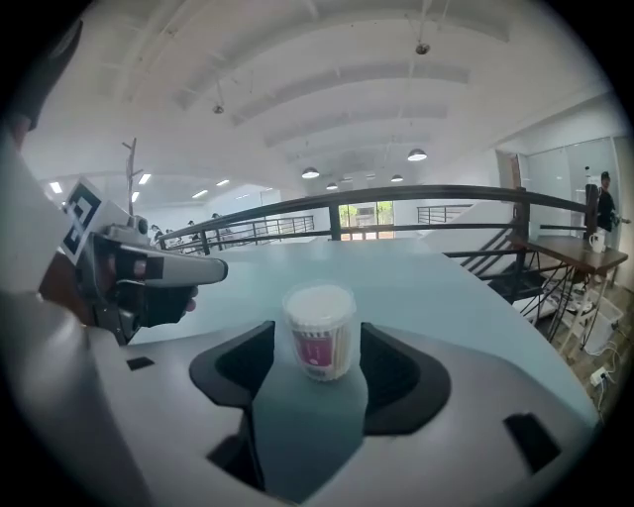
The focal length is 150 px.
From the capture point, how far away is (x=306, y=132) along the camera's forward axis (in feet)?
12.933

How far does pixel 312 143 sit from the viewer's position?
449.3 centimetres

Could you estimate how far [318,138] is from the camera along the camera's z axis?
4.234 meters

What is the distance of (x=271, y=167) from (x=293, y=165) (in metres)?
1.277

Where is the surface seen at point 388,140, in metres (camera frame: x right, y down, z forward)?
(2.526, -3.783, 4.210)

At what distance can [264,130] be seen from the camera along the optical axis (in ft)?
11.812

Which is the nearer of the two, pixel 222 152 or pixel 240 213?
pixel 240 213

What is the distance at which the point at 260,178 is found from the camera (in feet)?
15.450

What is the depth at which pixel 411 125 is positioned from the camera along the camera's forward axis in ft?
10.808

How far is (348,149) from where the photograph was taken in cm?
485.9

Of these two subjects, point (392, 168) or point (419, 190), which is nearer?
point (419, 190)

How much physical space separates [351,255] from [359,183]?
6.901 meters

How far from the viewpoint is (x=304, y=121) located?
347.0 centimetres

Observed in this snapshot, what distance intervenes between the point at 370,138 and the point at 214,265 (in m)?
5.890

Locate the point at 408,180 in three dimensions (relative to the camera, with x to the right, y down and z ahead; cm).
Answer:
(423.1, -312.0, 584.7)

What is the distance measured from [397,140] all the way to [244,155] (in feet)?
16.830

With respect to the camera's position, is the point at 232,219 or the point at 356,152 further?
the point at 356,152
